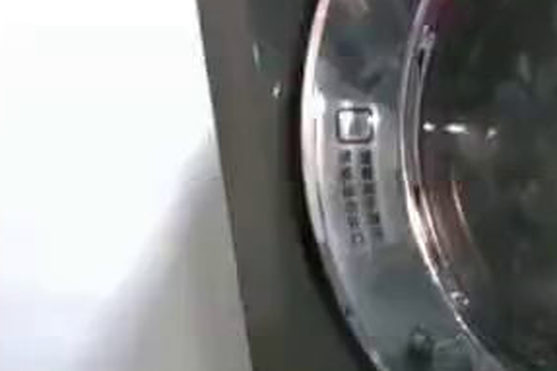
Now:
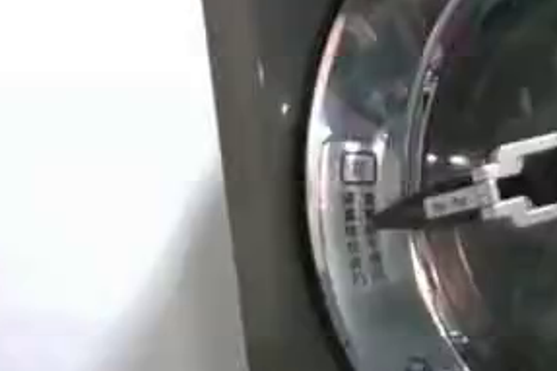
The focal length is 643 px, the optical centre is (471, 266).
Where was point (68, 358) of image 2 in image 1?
[65, 336]
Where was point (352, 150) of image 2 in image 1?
[346, 107]
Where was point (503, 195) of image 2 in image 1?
moved
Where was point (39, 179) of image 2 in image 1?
[29, 156]
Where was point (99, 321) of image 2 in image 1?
[95, 299]
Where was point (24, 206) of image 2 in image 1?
[15, 184]
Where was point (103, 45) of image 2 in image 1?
[90, 17]
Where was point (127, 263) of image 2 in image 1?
[121, 240]
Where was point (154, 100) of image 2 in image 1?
[144, 73]
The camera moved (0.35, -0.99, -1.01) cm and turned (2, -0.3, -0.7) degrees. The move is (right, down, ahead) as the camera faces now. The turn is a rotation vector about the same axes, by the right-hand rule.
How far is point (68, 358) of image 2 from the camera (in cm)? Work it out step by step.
Same point in image 1: (65, 336)
Lens distortion: small
With the camera's turn undone = (65, 336) rotated by (-2, 0.3, 0.7) degrees = (67, 354)
Shift in y = 354 - 358 = -4 px, too small to triangulate
Estimated depth ~ 119.9 cm
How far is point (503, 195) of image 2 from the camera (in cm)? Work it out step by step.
Same point in image 1: it moved, so can't triangulate
Estimated depth ~ 28.5 cm
